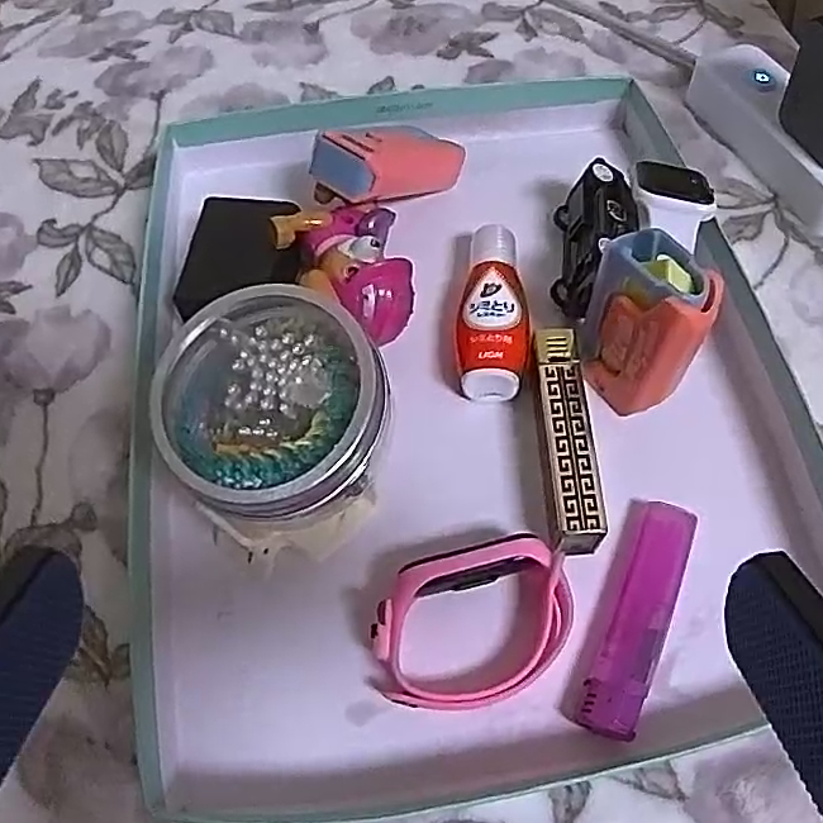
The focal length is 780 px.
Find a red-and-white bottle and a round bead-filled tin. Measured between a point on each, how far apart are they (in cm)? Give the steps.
Red-and-white bottle: pixel (490, 329), depth ~ 28.2 cm
Round bead-filled tin: pixel (271, 403), depth ~ 22.0 cm
Gap across the image ~ 7.3 cm
Depth gap = 28.2 - 22.0 = 6.2 cm
Total distance = sqrt(gap across the image**2 + depth gap**2) = sqrt(7.3**2 + 6.2**2) = 9.6 cm
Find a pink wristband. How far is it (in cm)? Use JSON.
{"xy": [471, 633], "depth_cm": 23.6}
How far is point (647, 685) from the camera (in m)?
0.21
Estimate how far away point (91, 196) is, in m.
0.37
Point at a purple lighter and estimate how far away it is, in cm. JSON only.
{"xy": [629, 618], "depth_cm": 22.8}
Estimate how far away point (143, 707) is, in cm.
20.2
